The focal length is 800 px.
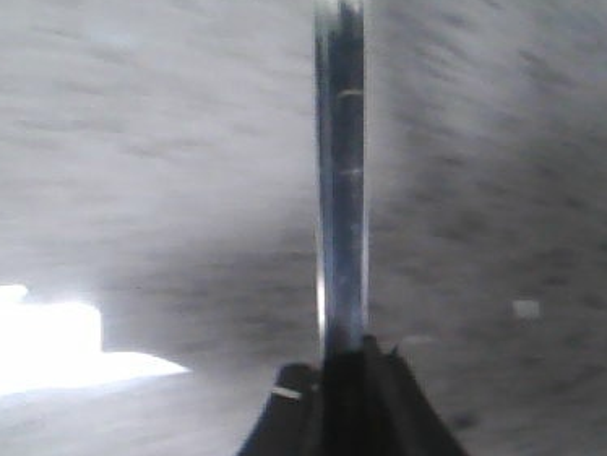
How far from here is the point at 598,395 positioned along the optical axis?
0.149 m

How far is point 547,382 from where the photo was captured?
0.489 ft

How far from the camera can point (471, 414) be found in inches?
5.93

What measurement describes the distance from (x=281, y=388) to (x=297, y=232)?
47 millimetres

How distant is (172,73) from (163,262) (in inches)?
1.36

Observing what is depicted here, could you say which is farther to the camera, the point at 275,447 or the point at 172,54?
the point at 172,54

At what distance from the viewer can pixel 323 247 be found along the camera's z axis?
4.58 inches

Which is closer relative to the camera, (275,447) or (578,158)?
(275,447)

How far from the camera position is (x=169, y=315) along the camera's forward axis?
15.1 cm

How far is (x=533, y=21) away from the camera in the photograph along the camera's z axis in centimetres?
13.9

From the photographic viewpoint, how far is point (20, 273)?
0.151 meters

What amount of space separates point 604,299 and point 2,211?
0.367 feet

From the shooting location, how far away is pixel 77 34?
0.144m

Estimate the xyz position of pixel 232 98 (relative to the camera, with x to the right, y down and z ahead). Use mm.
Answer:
(-13, -23, 144)

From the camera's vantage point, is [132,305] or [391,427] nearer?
[391,427]

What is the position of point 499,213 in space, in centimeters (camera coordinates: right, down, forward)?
(3.6, -0.3, 14.5)

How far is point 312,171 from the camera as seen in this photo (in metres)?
0.145

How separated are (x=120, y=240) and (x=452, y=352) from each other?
6.5cm

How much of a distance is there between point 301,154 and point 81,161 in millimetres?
40

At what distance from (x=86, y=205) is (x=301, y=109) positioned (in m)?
0.043

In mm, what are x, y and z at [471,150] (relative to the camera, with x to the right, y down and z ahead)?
(30, -14, 143)
